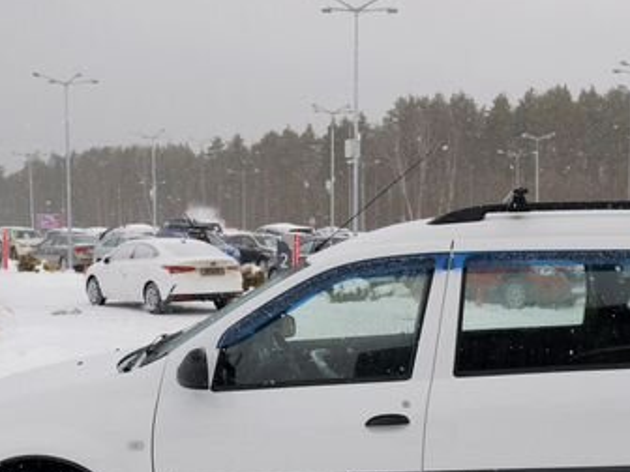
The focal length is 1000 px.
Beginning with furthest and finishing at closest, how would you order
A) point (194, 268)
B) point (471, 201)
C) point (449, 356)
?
point (471, 201), point (194, 268), point (449, 356)

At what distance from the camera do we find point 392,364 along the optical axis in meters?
4.29

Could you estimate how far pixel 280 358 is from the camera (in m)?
4.41

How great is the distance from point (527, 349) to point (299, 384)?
3.28 feet

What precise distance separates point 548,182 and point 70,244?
37.5 meters

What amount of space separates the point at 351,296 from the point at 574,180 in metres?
70.0

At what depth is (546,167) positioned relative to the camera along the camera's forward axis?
71.8 meters

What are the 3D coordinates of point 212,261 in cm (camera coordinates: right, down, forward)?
(-205, 53, 2073)

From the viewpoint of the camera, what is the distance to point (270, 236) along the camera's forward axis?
1827 inches

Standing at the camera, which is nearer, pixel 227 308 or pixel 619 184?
pixel 227 308

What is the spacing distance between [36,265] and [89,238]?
11507 millimetres

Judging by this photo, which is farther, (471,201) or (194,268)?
(471,201)

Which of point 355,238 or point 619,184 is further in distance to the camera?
point 619,184

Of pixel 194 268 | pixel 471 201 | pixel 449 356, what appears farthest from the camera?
pixel 471 201

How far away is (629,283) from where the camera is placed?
14.0 feet

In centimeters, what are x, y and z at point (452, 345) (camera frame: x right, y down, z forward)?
(59, 47, 425)

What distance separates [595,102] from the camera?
75.4 metres

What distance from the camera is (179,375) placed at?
14.2 ft

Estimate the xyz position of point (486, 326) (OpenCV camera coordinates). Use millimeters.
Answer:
(742, 392, 4292)

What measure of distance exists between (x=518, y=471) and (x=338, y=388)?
841 millimetres

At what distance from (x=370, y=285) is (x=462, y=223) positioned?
1.71 ft

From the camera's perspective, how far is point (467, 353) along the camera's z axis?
4.25 meters

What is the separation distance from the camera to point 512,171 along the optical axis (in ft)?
234
